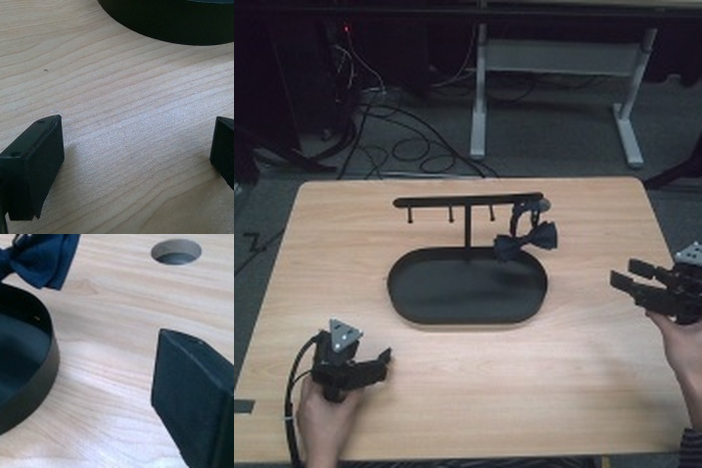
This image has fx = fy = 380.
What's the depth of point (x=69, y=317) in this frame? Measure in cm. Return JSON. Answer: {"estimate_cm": 34.2}
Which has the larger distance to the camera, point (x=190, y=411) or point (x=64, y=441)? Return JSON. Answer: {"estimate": "point (x=64, y=441)"}
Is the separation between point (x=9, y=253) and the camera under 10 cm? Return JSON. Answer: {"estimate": false}
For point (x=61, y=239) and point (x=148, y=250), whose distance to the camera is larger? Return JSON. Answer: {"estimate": "point (x=148, y=250)"}
